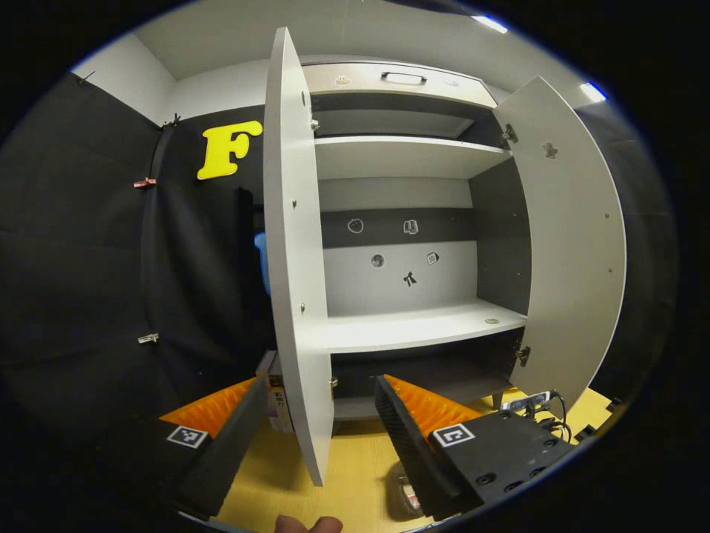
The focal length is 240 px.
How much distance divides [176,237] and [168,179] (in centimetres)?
31.9

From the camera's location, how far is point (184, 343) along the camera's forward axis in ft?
2.450

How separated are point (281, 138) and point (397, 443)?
0.801 ft

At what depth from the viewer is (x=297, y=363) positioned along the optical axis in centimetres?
17.7

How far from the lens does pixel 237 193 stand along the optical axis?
0.858 m

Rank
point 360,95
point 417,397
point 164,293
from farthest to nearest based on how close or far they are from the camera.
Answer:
point 164,293, point 360,95, point 417,397

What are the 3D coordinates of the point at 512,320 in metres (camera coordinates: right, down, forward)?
(0.396, 0.145, 0.475)

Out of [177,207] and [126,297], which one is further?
[177,207]

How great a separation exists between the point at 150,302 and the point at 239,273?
418 mm

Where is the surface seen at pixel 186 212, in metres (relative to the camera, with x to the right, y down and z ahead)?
(-0.687, -0.262, 0.776)

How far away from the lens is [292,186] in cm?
19.3

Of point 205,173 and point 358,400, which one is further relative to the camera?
point 205,173

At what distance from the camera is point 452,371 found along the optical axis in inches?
24.09

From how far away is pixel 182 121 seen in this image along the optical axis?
76.5cm

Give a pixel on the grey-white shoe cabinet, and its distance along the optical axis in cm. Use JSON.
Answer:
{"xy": [409, 326], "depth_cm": 54.1}

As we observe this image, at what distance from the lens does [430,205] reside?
0.728 m

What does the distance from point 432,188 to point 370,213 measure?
239 millimetres

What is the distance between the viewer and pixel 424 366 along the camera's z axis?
0.666m
